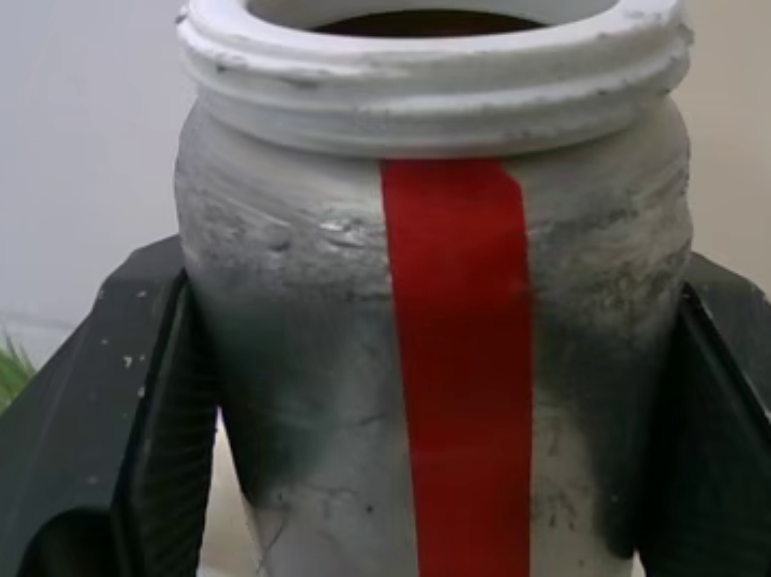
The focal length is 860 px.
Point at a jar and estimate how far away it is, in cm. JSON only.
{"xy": [436, 330], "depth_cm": 6.2}
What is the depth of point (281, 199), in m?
0.064
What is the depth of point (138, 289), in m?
0.077
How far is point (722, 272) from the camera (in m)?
0.079
